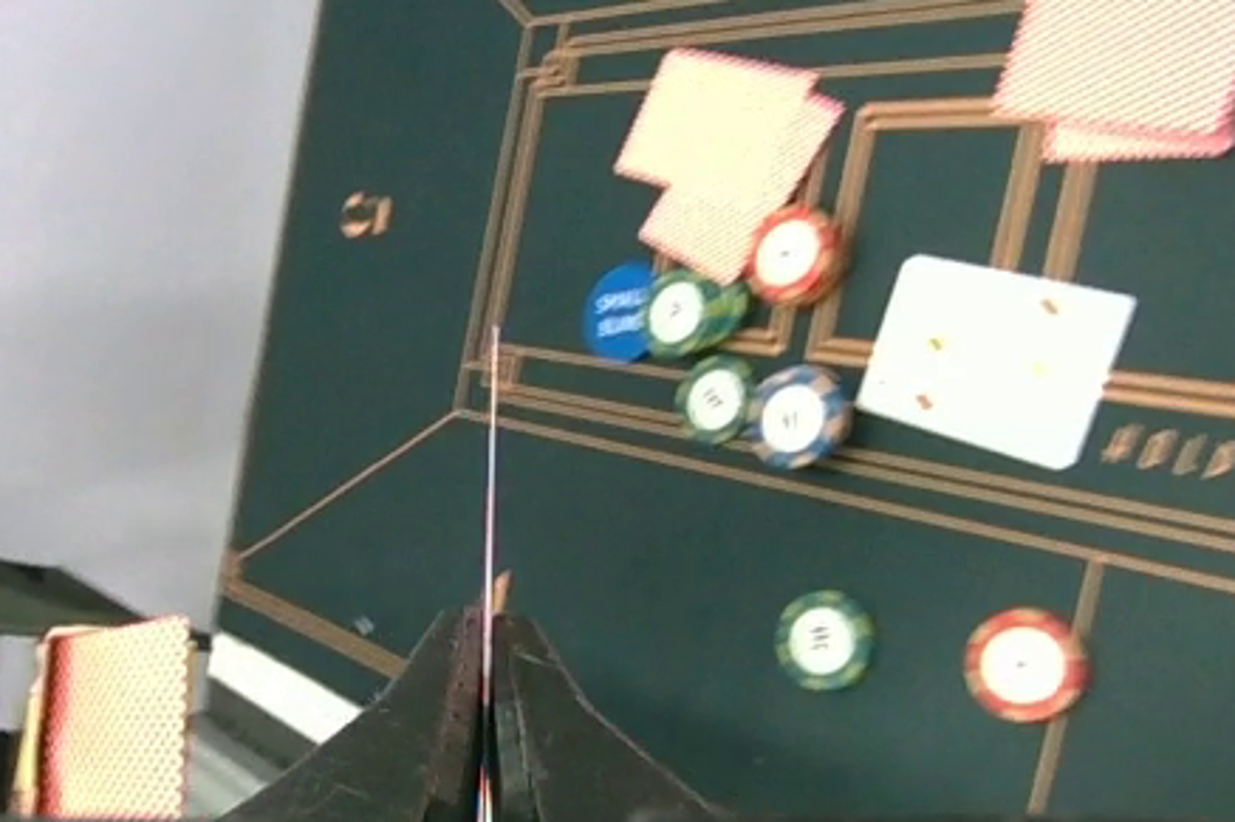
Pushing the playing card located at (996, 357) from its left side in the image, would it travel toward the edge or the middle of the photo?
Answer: the edge
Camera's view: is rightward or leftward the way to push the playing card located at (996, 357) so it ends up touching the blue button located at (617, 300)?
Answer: leftward
